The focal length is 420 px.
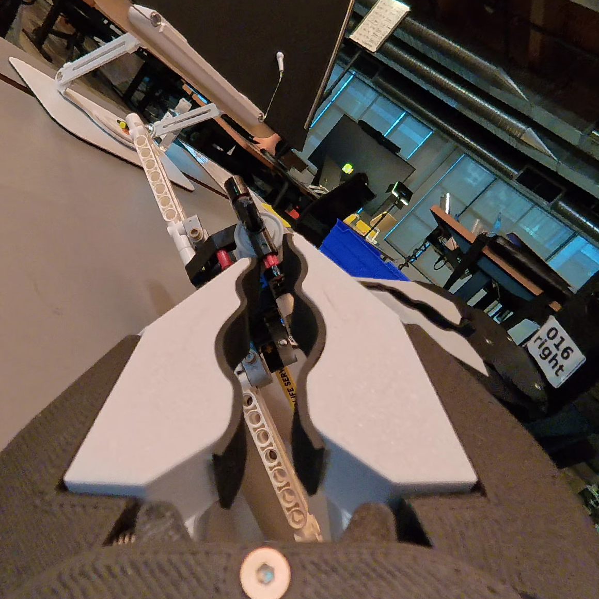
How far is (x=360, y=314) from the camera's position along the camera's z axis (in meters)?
0.102

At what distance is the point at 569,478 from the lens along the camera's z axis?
4.177 meters

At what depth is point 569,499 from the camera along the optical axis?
66 mm

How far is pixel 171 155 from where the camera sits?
2.244 feet

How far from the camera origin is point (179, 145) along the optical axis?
81.4cm

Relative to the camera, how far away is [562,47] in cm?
409.6

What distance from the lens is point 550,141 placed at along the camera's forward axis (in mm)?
5107

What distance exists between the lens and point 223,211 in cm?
64.3

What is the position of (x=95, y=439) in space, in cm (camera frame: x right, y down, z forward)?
(-3.5, 2.4, 6.9)

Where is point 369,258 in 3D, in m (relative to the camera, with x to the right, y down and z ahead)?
(0.113, -0.071, 0.702)

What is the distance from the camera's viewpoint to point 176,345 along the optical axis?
0.090 m

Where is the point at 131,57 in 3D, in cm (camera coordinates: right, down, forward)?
(-188.0, -270.6, 444.6)
